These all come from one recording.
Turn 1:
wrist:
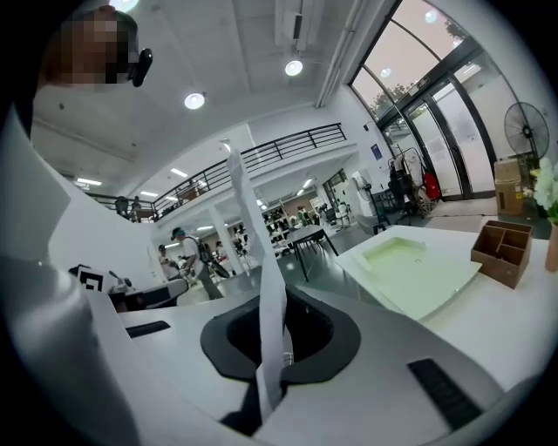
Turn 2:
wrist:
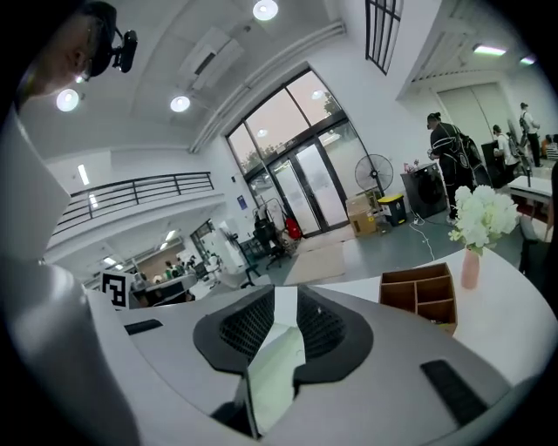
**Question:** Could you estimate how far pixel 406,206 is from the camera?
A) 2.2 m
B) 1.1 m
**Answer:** A

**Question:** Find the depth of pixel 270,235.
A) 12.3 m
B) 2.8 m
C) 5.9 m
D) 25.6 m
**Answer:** B

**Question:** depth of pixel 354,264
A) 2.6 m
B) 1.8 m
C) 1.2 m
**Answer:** B

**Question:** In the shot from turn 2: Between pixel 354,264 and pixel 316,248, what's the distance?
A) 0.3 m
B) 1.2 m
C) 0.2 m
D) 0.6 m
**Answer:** B

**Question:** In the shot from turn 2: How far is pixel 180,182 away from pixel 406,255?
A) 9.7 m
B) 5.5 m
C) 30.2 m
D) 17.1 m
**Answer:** B

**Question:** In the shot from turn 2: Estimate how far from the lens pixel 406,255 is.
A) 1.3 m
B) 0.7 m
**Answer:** A

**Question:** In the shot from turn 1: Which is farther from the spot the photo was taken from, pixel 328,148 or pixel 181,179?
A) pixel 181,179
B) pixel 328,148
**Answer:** A

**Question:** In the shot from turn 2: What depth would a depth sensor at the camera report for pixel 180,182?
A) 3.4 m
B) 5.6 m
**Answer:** A

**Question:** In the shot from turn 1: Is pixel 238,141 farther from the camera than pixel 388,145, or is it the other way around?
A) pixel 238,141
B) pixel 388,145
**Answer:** A

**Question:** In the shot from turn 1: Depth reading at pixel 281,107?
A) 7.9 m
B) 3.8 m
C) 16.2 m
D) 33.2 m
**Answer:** B

